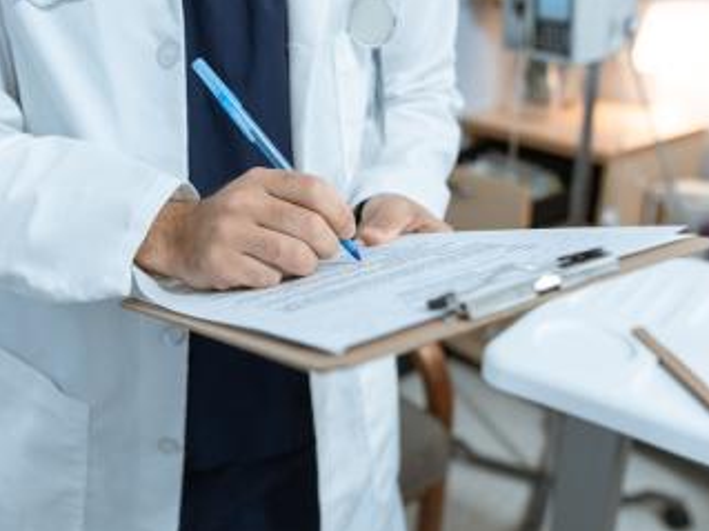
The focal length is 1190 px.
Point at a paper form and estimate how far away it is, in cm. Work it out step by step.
Pixel: (390, 281)
Edges: (145, 298), (678, 227)
Size in pixels = √((678 - 145)² + (298 - 227)²) = 538 px
Physical size ≈ 28.4 cm
Distance = focal length · physical size / size in pixels = 1190 · 28.4 / 538 = 62.8 cm
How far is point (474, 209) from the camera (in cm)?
183.9
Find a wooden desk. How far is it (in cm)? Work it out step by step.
Pixel: (610, 147)
Edges: (463, 121), (701, 165)
Size in pixels = √((701 - 463)² + (165 - 121)²) = 242 px
Physical size ≈ 38.3 cm
Distance = focal length · physical size / size in pixels = 1190 · 38.3 / 242 = 188.3 cm
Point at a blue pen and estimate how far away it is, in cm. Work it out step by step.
Pixel: (250, 127)
Edges: (194, 61), (361, 258)
Size in pixels = √((361 - 194)² + (258 - 61)²) = 258 px
Physical size ≈ 16.3 cm
Distance = focal length · physical size / size in pixels = 1190 · 16.3 / 258 = 75.2 cm
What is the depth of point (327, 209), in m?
0.66
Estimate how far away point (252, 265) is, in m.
0.65
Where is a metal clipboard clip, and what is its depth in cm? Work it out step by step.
Pixel: (525, 285)
Edges: (430, 309), (616, 258)
Size in pixels = √((616 - 430)² + (309 - 258)²) = 193 px
Physical size ≈ 9.9 cm
Distance = focal length · physical size / size in pixels = 1190 · 9.9 / 193 = 61.0 cm
